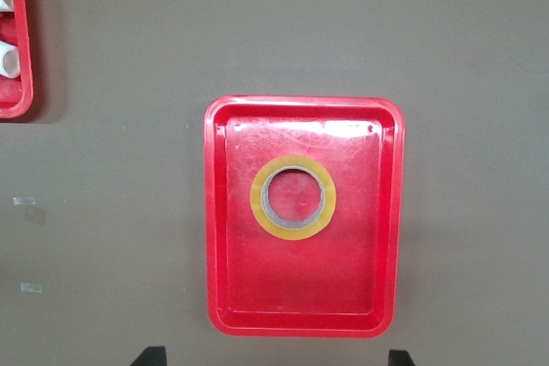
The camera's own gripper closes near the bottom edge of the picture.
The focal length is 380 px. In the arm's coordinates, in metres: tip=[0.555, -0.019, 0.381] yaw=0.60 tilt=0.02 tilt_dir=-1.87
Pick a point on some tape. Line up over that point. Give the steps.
Tape: pixel (289, 229)
Going straight down, the gripper lands at: (298, 234)
Error right in the picture ≈ -0.011 m
Error up in the picture ≈ 0.007 m
Picture right, in the arm's axes = (cos(yaw), sin(yaw)) = (cos(0.60), sin(0.60)) = (0.825, 0.565)
Picture up, in the arm's axes = (-sin(yaw), cos(yaw)) = (-0.565, 0.825)
Move = error right × picture right + error up × picture up = -0.011 × (0.825, 0.565) + 0.007 × (-0.565, 0.825) = (-0.013, 0.000) m
Target = tip + move = (0.555, -0.019) + (-0.013, 0.000) = (0.542, -0.019) m
Distance to move = √((-0.013)² + 0.000²) = 0.013 m
Lined up before the move (within 0.02 m)? 0.013 < 0.02, so yes
